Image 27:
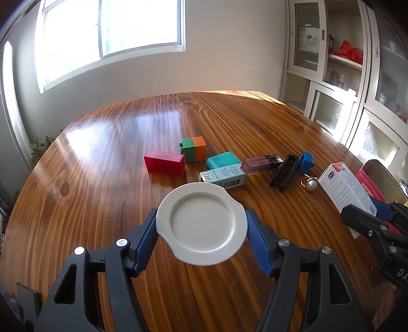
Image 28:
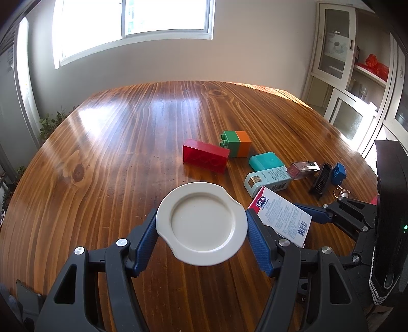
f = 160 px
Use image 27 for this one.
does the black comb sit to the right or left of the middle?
right
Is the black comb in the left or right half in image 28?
right
